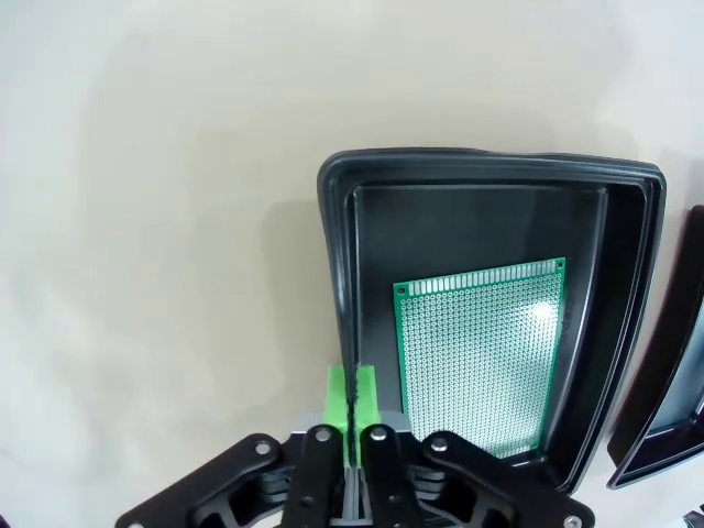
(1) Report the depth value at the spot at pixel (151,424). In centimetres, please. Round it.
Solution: approx. 18 cm
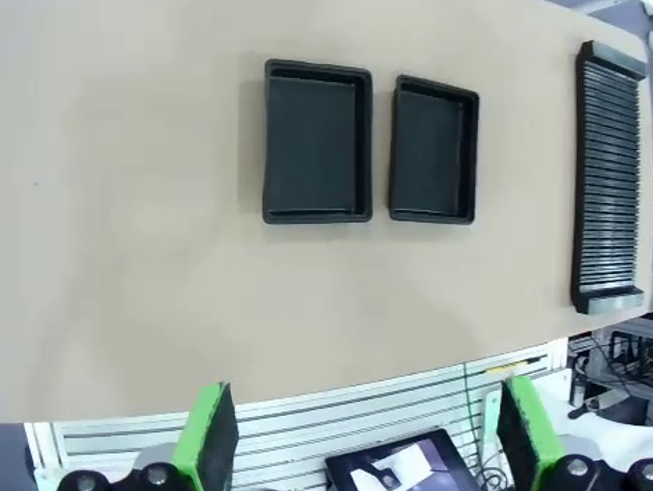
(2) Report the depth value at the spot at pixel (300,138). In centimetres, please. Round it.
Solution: approx. 60 cm
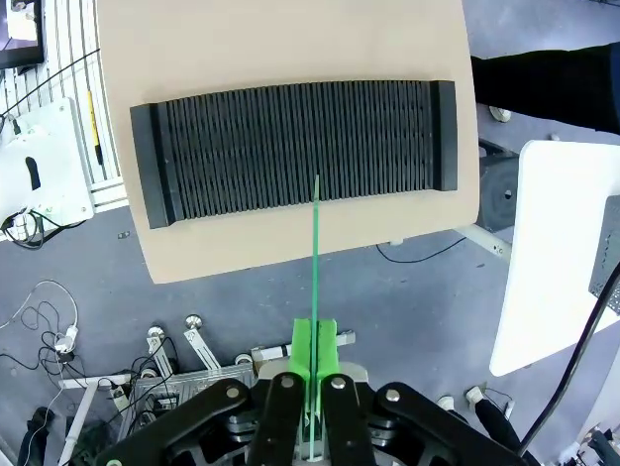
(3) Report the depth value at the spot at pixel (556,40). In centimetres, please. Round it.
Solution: approx. 143 cm
